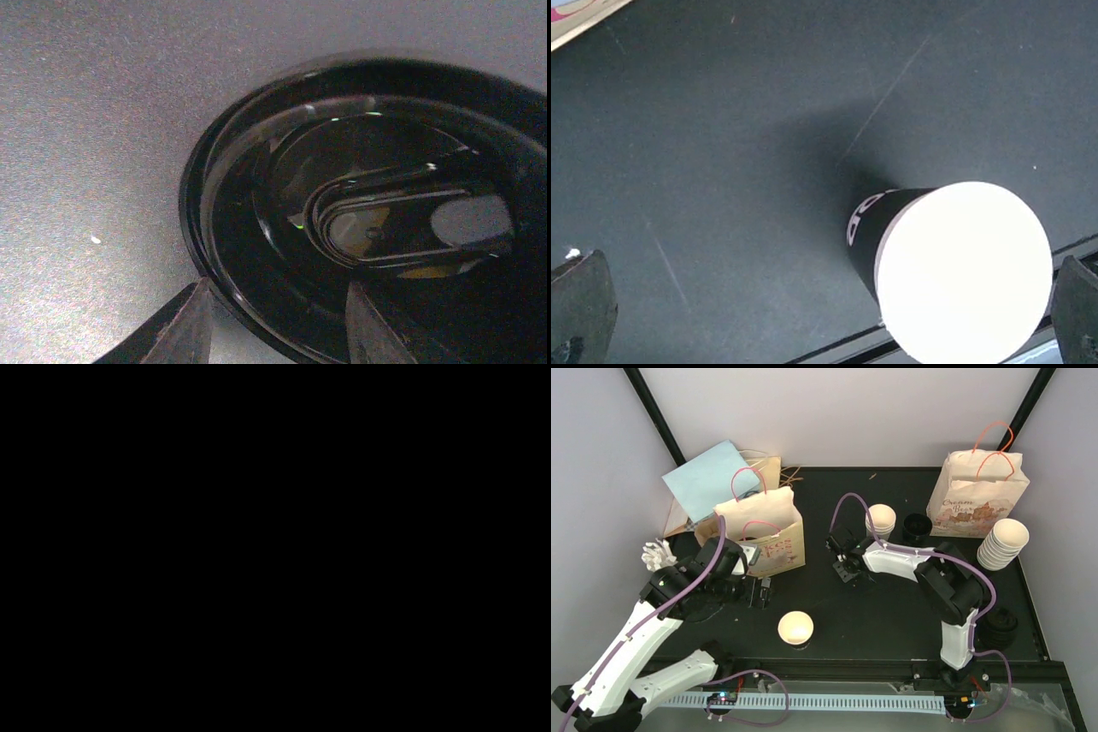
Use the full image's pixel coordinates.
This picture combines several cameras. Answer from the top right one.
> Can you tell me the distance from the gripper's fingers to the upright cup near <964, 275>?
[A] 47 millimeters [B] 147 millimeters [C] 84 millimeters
B
